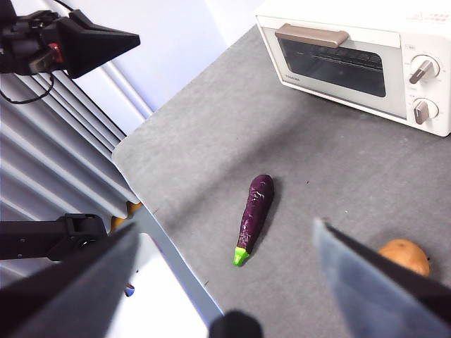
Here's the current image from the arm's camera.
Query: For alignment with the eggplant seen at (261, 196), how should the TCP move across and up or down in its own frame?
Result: right 0.053 metres / down 0.174 metres
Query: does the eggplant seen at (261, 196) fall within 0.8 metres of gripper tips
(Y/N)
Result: Y
